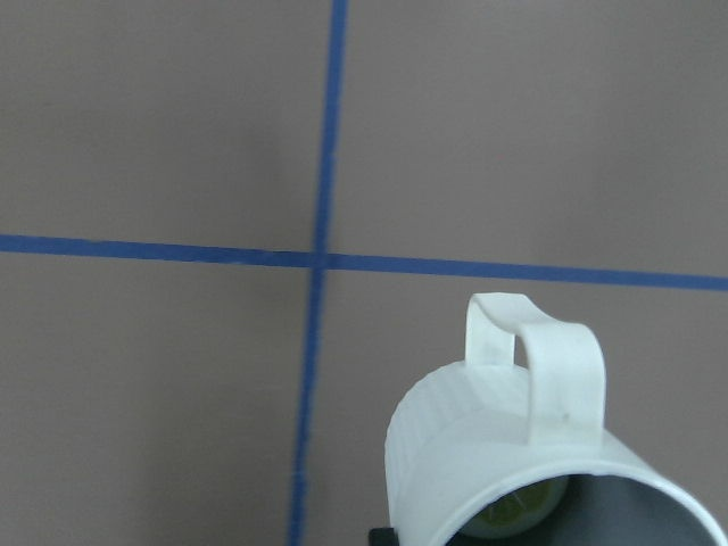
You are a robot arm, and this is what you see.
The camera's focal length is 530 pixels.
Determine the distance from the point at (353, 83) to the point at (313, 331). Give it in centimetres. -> 15.9 cm
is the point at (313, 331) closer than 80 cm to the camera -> yes
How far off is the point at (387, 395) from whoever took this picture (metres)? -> 0.348 m
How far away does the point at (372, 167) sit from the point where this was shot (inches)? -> 13.3 in
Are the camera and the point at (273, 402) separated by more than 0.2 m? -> yes
